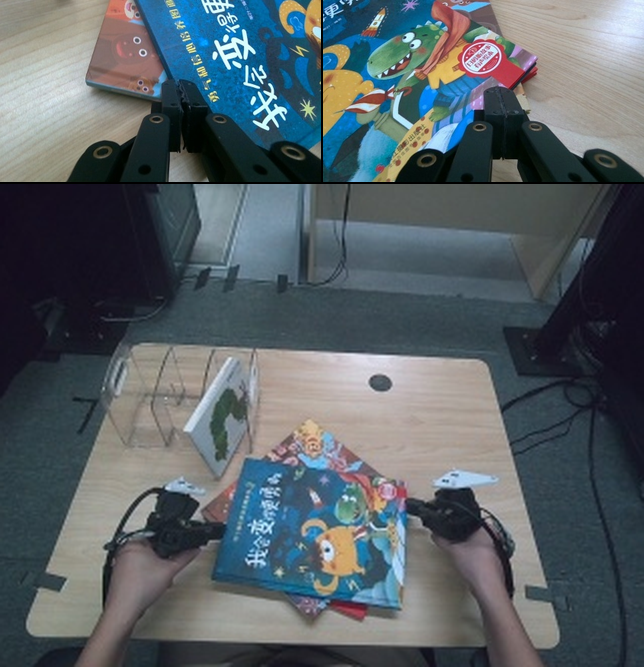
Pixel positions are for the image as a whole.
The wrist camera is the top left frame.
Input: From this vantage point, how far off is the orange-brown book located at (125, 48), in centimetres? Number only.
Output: 11.1
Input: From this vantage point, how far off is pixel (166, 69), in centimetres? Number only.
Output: 10.2
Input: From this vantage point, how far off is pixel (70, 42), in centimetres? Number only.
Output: 12.3
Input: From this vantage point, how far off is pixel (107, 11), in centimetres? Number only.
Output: 11.4
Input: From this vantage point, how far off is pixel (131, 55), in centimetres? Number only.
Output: 11.2
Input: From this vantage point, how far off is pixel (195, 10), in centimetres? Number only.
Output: 11.6
